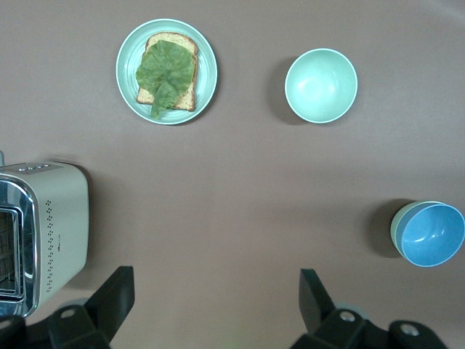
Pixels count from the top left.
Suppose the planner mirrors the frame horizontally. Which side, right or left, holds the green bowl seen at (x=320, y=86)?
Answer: Left.
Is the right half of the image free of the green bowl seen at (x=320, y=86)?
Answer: No.
